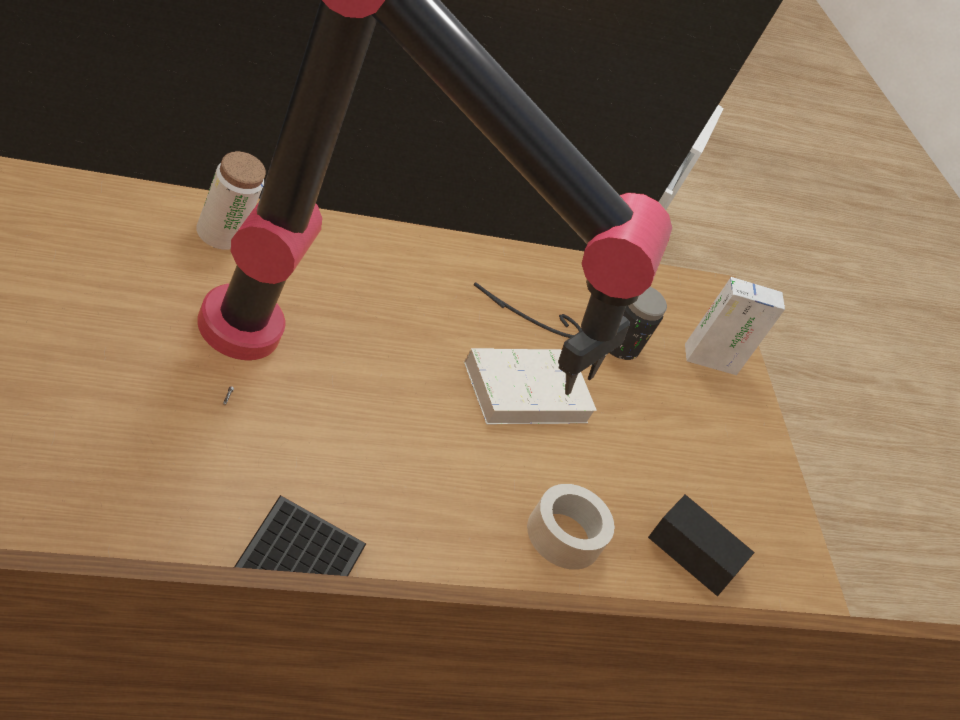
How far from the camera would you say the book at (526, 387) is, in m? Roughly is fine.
Approximately 2.5 meters.
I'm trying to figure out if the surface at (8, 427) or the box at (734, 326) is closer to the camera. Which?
The surface at (8, 427), it seems.
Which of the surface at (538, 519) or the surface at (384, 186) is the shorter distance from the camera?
The surface at (538, 519), it seems.
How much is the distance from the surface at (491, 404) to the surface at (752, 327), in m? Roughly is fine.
About 0.5 meters apart.
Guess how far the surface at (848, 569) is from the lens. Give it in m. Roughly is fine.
Roughly 3.9 meters from the viewpoint.
